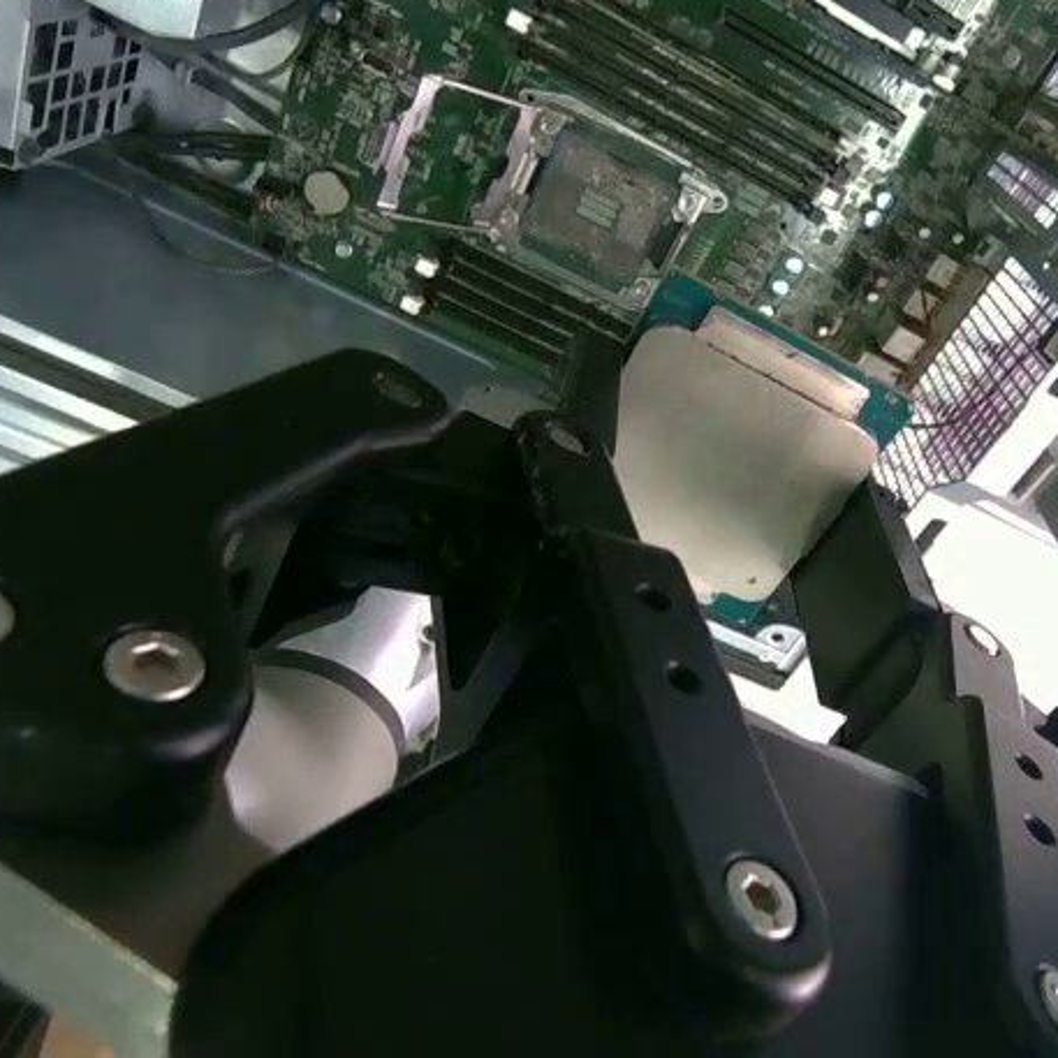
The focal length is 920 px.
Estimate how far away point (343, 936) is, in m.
0.057
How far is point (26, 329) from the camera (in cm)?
30.3
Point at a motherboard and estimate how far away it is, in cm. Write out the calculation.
Location: (526, 137)
Endpoints: (269, 162), (987, 162)
Span in the image = 987 - 269 = 718 px
Actual span: about 32.6 cm
Distance = focal length * actual span / span in the image = 920 * 32.6 / 718 = 41.8 cm
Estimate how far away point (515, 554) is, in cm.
10.7
